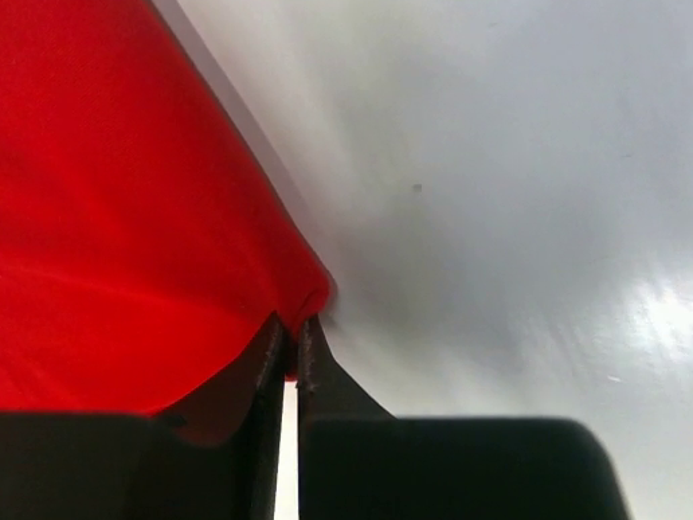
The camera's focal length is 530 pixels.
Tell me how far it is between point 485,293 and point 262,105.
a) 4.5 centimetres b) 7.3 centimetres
b
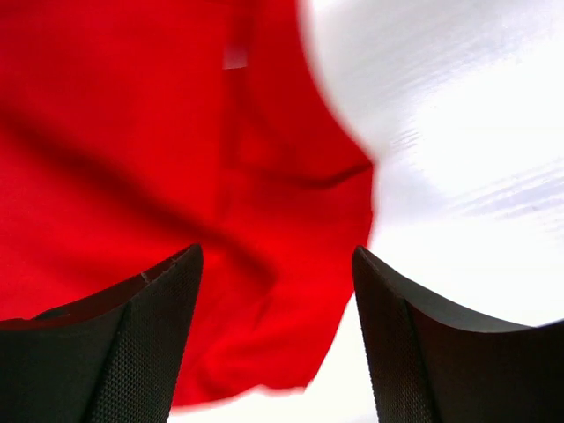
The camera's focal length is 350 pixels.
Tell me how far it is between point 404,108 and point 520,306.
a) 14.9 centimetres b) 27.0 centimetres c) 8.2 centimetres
a
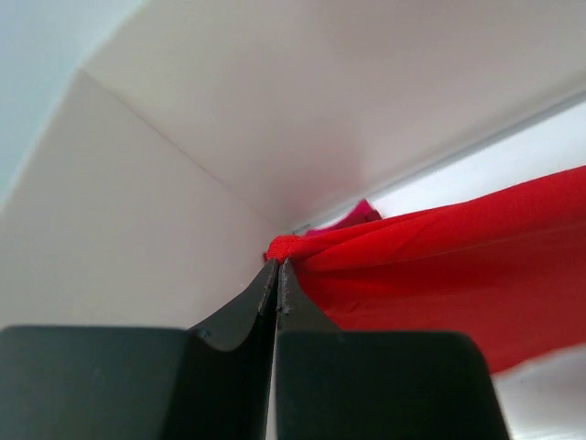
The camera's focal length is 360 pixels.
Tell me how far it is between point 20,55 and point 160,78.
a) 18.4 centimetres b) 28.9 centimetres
a
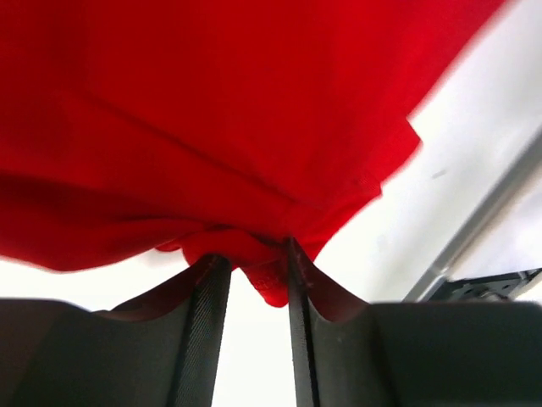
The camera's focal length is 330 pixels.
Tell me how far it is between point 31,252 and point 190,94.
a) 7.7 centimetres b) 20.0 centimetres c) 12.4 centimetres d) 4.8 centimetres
a
